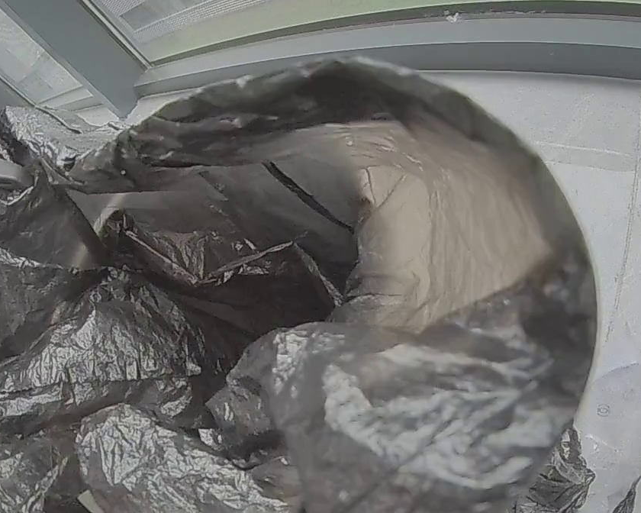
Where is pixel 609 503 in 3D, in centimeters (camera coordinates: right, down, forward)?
(18.5, 16.1, 19.1)

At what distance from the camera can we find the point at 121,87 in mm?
1000

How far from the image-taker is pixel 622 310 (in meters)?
0.282

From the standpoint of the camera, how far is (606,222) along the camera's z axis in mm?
320

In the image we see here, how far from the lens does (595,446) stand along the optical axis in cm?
19.5

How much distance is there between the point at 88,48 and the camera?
2.969 feet

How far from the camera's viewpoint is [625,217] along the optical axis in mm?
313

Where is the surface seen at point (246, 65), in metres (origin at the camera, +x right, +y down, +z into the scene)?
(-0.147, -0.372, 0.725)

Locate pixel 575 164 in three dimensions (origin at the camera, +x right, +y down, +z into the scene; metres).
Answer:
(0.266, -0.097, 0.361)

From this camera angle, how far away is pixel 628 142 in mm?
339

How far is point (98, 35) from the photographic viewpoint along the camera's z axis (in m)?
0.909

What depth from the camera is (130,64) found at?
99.2 cm
